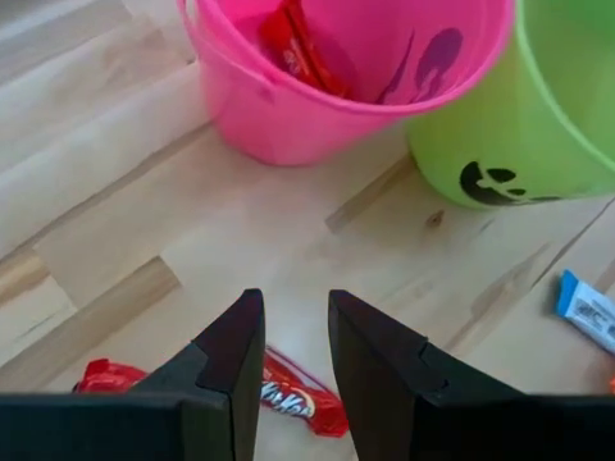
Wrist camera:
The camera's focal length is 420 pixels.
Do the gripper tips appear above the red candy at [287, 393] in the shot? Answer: Yep.
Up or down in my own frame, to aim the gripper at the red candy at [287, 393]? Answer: Move down.
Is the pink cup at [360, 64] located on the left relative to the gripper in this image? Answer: nope
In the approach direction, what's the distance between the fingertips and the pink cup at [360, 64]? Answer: Roughly 19.8 cm ahead of the tips.
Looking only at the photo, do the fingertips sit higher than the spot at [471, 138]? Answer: Nope.
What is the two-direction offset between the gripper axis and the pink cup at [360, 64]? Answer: You'd move 5.6 cm to the right and 6.8 cm up.
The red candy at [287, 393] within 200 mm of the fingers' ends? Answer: yep
